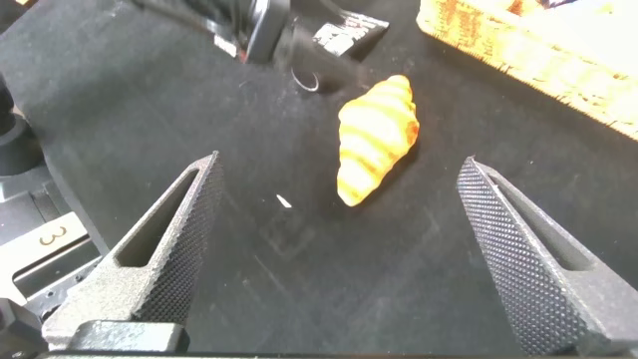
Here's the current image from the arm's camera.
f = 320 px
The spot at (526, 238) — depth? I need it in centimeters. Approximately 8.8 cm
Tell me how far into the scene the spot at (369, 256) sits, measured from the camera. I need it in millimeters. Approximately 322 mm
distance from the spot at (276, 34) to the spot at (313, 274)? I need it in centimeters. Approximately 22.4 cm
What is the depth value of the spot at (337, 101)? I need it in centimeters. Approximately 39.4 cm
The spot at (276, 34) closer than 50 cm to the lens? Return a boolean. True
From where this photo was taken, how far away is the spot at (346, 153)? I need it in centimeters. Approximately 33.2 cm
